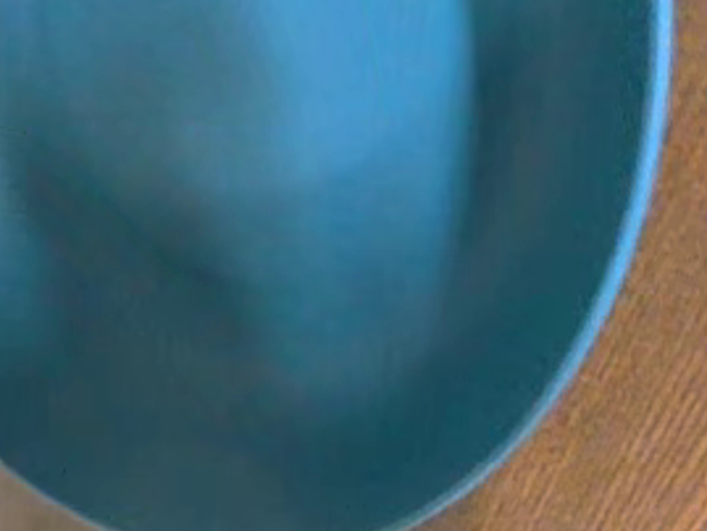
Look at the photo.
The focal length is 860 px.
Prompt: What depth would a depth sensor at the camera report for the spot at <319, 395>? In millimetres, please. Return JSON.
Response: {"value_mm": 201}

Prompt: I want to know how far the spot at <319, 395> is from the spot at <382, 106>. In millimetres, please. Return JSON.
Response: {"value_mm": 69}

Prompt: What's the depth of the spot at <308, 482> in this frame? In millimetres, please. Return JSON.
Response: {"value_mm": 183}

Prompt: Looking at this photo, is the spot at <545, 251> farther from the camera than the spot at <440, 316>? Return JSON.
Response: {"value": false}

Prompt: If I'm looking through this camera, how far away is the spot at <642, 293>? In millimetres, please. Return JSON.
Response: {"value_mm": 167}

Prompt: How far is the spot at <645, 366> from where the picture was taken? In millimetres, please. Return JSON.
Response: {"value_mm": 171}

Prompt: the depth at the spot at <382, 106>? In millimetres, please. Return JSON.
Response: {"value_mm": 178}

Prompt: Can you measure the spot at <645, 366> to the spot at <545, 251>? In millimetres, please. Return JSON.
Response: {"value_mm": 42}

